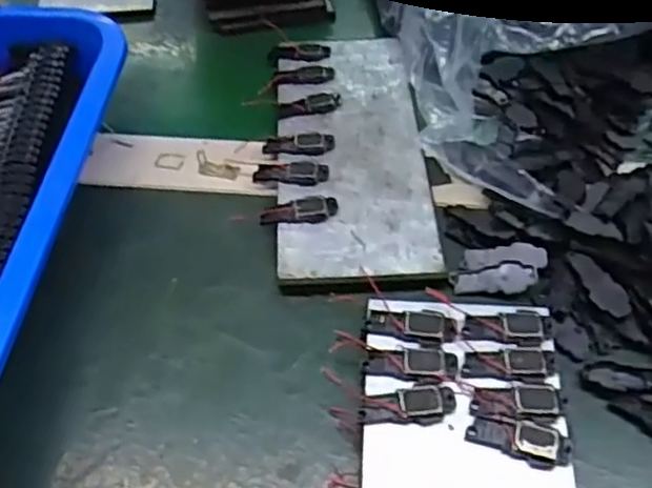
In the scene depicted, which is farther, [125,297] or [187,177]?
[187,177]

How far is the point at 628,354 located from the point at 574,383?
0.029 meters

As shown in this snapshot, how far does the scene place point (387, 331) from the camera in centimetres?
30.0

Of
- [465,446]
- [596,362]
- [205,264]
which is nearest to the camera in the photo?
[465,446]

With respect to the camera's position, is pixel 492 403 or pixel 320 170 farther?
pixel 320 170

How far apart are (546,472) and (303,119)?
0.765 feet

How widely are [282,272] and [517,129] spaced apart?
159 mm

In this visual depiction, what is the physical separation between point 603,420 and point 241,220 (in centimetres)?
19.0

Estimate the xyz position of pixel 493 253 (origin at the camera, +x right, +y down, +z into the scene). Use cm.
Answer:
(8.1, 0.5, 33.9)

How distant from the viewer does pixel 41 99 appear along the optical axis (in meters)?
0.377

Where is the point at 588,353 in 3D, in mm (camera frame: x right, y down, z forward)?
(117, 49, 312)

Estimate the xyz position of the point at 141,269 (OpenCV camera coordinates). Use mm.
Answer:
(-91, 13, 343)

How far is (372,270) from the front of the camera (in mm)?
332

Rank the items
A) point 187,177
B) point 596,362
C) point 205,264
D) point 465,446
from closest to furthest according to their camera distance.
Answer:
point 465,446, point 596,362, point 205,264, point 187,177

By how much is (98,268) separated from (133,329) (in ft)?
0.140

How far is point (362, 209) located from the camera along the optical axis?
0.359 metres

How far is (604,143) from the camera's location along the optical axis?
38.7cm

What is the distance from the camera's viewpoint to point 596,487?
0.901ft

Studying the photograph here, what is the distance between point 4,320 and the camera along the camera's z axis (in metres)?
0.273

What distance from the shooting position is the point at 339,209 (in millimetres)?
358

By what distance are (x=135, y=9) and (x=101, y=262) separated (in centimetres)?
22.9

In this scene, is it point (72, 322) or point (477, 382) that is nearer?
point (477, 382)

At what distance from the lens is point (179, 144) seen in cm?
40.1
